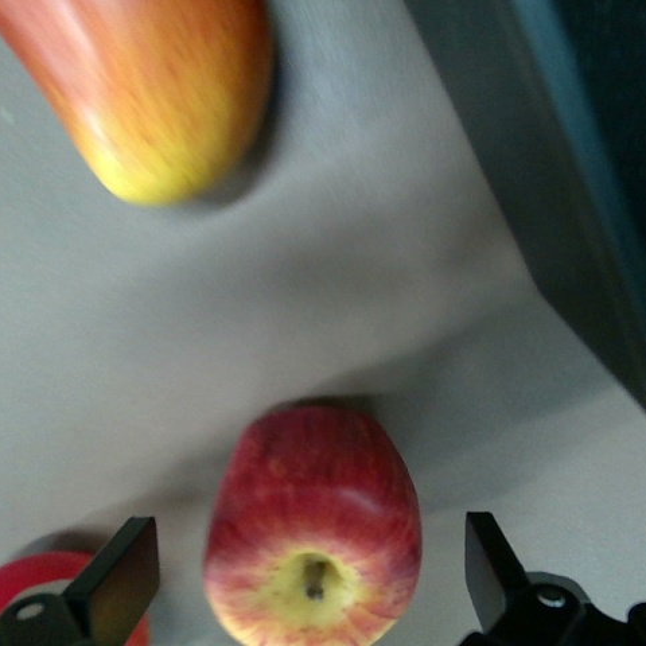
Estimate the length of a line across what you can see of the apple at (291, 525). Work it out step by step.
True span ~ 6.0 cm
Endpoints: (210, 525), (420, 525)
Span in the image = 420 - 210 = 210 px
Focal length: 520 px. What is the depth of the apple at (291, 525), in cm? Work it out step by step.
Depth = focal length * true span / span in the image = 520 * 6.0 / 210 = 14.9 cm
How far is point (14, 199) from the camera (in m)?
0.166
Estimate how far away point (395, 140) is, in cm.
16.1
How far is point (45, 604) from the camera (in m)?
0.104
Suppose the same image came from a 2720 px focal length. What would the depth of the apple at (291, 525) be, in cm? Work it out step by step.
Depth = focal length * true span / span in the image = 2720 * 6.0 / 210 = 77.7 cm
